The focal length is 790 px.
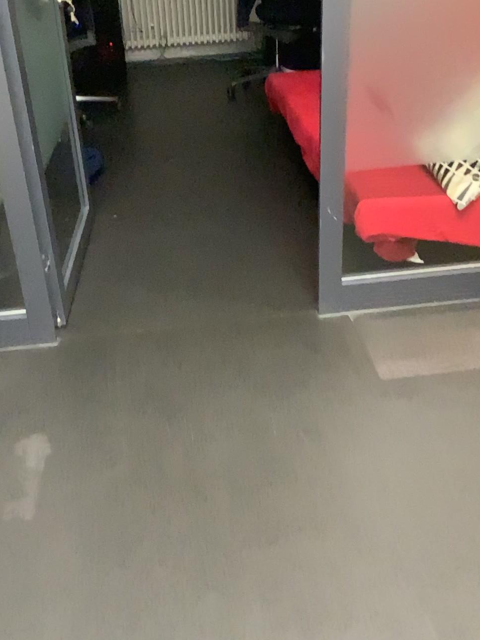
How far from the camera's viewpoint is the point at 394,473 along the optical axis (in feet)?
6.73

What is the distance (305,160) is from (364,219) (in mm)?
867

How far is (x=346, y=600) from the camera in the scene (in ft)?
5.67

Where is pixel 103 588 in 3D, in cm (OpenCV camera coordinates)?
(-30, 59, 178)

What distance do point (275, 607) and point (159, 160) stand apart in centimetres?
291

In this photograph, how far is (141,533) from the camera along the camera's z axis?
6.30 feet

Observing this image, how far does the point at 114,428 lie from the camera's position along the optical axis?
2.27 m

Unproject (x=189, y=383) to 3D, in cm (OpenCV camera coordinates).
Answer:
(-15, 20, 244)

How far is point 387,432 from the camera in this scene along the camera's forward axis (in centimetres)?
220

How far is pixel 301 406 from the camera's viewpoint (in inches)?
91.2

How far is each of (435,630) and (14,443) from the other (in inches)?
47.6

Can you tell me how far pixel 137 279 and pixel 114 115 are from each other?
2168 millimetres

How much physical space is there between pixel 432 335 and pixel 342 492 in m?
0.80

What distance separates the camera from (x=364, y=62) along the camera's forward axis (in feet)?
7.60

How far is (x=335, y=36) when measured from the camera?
90.4 inches

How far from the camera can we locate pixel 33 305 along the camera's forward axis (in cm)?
254

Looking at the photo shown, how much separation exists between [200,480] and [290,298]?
97 cm

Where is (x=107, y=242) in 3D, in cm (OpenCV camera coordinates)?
(-56, -33, 331)
